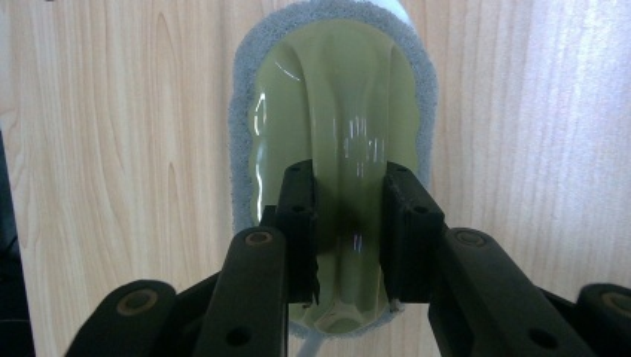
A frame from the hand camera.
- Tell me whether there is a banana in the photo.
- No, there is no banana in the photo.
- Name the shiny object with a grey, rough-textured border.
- a scrubbing brush
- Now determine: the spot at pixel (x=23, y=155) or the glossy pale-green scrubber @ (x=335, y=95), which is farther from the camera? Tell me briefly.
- The spot at pixel (x=23, y=155), it's more distant.
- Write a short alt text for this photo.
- A black two-fingered gripper holds a glossy olive-green scrubber with a grey sponge edge over a light wood-grain surface.
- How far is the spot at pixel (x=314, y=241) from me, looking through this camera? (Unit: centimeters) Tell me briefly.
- Somewhere near 8.0 centimeters.
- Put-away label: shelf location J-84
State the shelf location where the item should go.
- J-84
